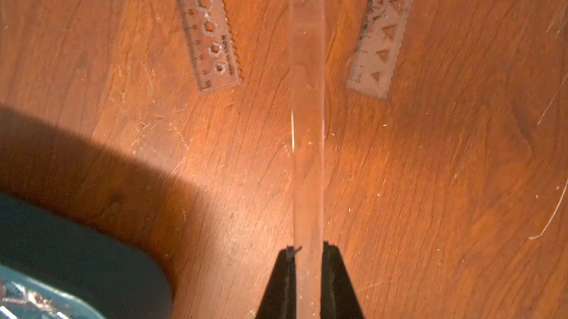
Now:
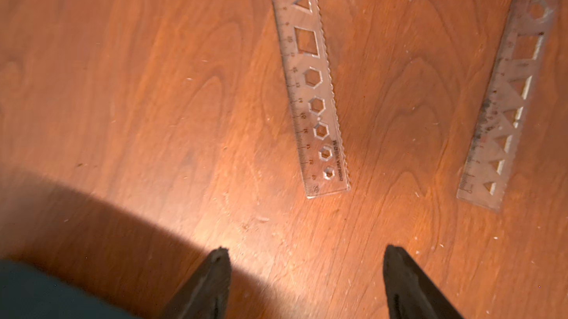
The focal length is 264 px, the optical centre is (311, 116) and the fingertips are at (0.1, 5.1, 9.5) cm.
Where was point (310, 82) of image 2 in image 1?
out of view
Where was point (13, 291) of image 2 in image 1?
out of view
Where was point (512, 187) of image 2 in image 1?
[399, 76]
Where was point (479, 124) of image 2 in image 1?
[365, 15]
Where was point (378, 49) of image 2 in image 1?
out of view
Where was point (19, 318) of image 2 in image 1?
out of view
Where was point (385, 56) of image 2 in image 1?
out of view
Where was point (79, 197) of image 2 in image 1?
out of view
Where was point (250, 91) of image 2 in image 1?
out of view
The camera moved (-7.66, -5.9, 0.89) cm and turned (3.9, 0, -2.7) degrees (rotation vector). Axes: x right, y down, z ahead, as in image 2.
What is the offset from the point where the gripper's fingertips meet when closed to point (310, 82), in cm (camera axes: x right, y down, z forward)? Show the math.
Match in image 1: out of view, so can't triangulate
Estimated depth ≈ 18.4 cm
Right of the camera = (x - centre x) × depth / focal length = (310 - 311) × 18.4 / 264 = -0.1 cm
Down from the camera = (y - centre y) × depth / focal length = (82 - 116) × 18.4 / 264 = -2.4 cm
From the fingertips = (right, down, depth) - fingertips = (-0.1, -2.4, 18.4) - (0.1, 5.1, 9.5) = (-0.2, -7.5, 8.9) cm
If I closed now, would that point be between the fingertips? no
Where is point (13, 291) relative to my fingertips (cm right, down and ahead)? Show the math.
Match in image 1: out of view, so can't triangulate
Estimated depth ≈ 15.1 cm
Right of the camera ≈ -17.1 cm
Down from the camera ≈ 9.4 cm
From the fingertips = (right, down, depth) - fingertips = (-17.1, 9.4, 15.1) - (0.1, 5.1, 9.5) = (-17.2, 4.3, 5.6) cm
If I closed now, would that point be between the fingertips? no
